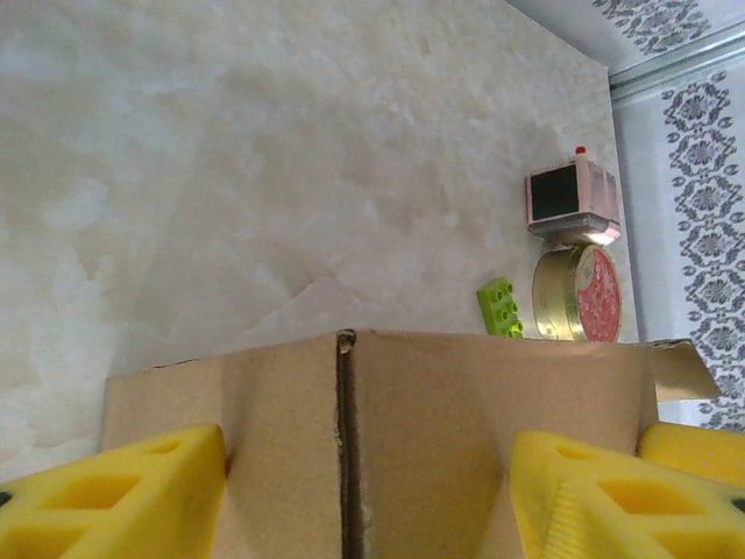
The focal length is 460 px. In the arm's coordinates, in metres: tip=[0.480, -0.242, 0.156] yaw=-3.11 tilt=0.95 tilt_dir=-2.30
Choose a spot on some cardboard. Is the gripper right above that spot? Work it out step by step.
Cardboard: at (370, 439)
Going straight down, the gripper lands at: (368, 450)
Offset right in the image ≈ -0.016 m
Offset up in the image ≈ 0.006 m
Image right, in the arm's axes = (cos(yaw), sin(yaw)) = (cos(-3.11), sin(-3.11)) = (-1.000, -0.032)
Image up, in the arm's axes = (-sin(yaw), cos(yaw)) = (0.032, -1.000)
Move = offset right × image right + offset up × image up = -0.016 × (-1.000, -0.032) + 0.006 × (0.032, -1.000) = (0.016, -0.005) m
New position = tip + move = (0.480, -0.242) + (0.016, -0.005) = (0.496, -0.247) m
Length of the move = √(0.016² + (-0.005)²) = 0.017 m
Lined up (within 0.02 m)? 0.017 < 0.02, so yes
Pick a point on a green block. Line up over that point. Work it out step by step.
Green block: at (497, 305)
Going straight down, the gripper lands at: (368, 450)
Offset right in the image ≈ 0.244 m
Offset up in the image ≈ 0.063 m
Image right, in the arm's axes = (cos(yaw), sin(yaw)) = (cos(-3.11), sin(-3.11)) = (-1.000, -0.032)
Image up, in the arm's axes = (-sin(yaw), cos(yaw)) = (0.032, -1.000)
Move = offset right × image right + offset up × image up = 0.244 × (-1.000, -0.032) + 0.063 × (0.032, -1.000) = (-0.242, -0.071) m
New position = tip + move = (0.480, -0.242) + (-0.242, -0.071) = (0.238, -0.313) m
Length of the move = √((-0.242)² + (-0.071)²) = 0.252 m
Lined up before the move (within 0.02 m)? 0.252 ≥ 0.02, so no
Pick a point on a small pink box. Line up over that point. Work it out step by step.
Small pink box: at (570, 197)
Going straight down, the gripper lands at: (368, 450)
Offset right in the image ≈ 0.302 m
Offset up in the image ≈ 0.156 m
Image right, in the arm's axes = (cos(yaw), sin(yaw)) = (cos(-3.11), sin(-3.11)) = (-1.000, -0.032)
Image up, in the arm's axes = (-sin(yaw), cos(yaw)) = (0.032, -1.000)
Move = offset right × image right + offset up × image up = 0.302 × (-1.000, -0.032) + 0.156 × (0.032, -1.000) = (-0.297, -0.166) m
New position = tip + move = (0.480, -0.242) + (-0.297, -0.166) = (0.183, -0.408) m
Length of the move = √((-0.297)² + (-0.166)²) = 0.340 m
Lined up before the move (within 0.02 m)? 0.340 ≥ 0.02, so no
